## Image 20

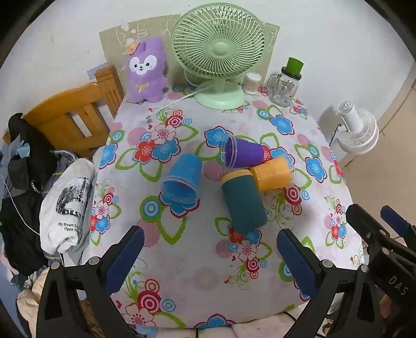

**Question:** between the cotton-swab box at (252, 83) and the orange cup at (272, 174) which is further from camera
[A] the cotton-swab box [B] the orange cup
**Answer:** A

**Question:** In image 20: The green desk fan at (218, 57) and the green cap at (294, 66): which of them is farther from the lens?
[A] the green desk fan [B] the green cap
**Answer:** B

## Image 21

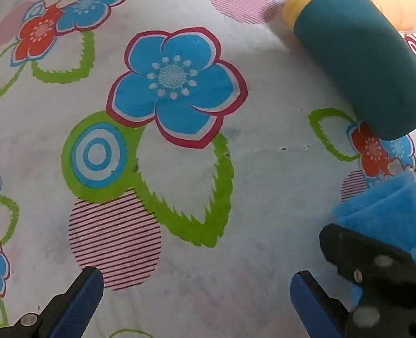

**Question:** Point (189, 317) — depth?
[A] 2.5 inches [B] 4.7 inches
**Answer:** B

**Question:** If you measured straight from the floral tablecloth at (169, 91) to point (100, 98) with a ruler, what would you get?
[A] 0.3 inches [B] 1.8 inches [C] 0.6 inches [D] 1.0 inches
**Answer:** B

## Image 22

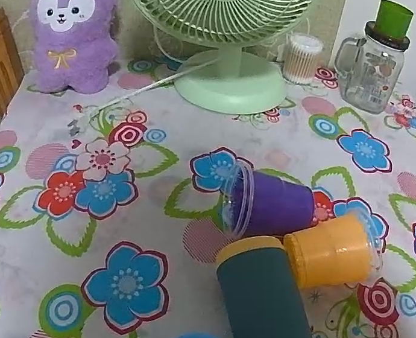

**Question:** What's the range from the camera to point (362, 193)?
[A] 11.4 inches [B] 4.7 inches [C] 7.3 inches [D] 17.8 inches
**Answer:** D

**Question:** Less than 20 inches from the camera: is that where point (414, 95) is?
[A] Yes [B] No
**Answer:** B

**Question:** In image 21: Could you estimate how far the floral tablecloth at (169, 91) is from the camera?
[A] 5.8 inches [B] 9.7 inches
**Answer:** A

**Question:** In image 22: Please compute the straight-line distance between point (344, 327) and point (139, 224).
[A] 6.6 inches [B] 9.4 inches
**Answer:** B

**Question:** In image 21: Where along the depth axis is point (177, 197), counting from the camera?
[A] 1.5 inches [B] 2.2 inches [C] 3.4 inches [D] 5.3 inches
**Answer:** D

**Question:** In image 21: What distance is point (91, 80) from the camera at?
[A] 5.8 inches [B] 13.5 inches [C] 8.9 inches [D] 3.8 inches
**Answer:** A

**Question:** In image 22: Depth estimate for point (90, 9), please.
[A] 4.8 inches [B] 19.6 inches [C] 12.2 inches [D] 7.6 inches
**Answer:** B

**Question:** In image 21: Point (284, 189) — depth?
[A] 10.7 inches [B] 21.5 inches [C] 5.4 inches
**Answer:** C

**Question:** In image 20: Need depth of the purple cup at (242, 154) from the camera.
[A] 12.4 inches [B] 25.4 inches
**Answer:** A

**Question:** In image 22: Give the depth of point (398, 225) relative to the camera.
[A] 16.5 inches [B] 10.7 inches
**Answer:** A

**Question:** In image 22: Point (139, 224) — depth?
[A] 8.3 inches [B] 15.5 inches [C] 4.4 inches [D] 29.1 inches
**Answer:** B

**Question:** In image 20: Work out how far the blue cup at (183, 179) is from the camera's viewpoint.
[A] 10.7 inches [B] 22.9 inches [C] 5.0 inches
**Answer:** A

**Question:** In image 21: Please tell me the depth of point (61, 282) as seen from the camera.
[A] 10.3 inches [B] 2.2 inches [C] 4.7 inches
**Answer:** C

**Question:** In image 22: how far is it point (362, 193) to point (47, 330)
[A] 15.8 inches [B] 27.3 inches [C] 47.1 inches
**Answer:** A

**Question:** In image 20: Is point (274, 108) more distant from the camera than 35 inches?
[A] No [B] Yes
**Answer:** A

